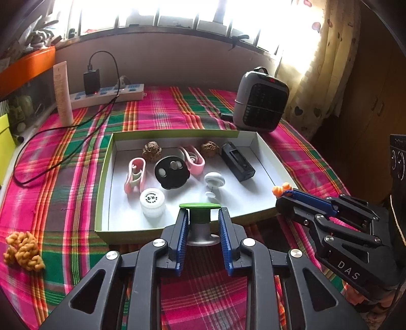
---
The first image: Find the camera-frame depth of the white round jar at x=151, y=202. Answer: 0.151 meters.
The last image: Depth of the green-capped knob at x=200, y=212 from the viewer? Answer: 0.110 meters.
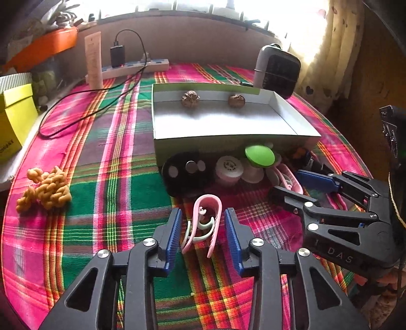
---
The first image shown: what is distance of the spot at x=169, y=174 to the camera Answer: 0.183 meters.
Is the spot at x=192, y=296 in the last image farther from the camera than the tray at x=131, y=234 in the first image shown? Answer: No.
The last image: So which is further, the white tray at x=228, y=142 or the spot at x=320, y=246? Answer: The white tray at x=228, y=142.
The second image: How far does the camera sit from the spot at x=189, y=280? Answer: 0.095 meters.
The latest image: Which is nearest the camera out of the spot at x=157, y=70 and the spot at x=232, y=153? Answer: The spot at x=232, y=153.
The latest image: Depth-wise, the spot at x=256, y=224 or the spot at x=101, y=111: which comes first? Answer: The spot at x=256, y=224.
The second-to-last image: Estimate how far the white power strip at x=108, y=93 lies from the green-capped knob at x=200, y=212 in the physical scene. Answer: 0.390 meters.
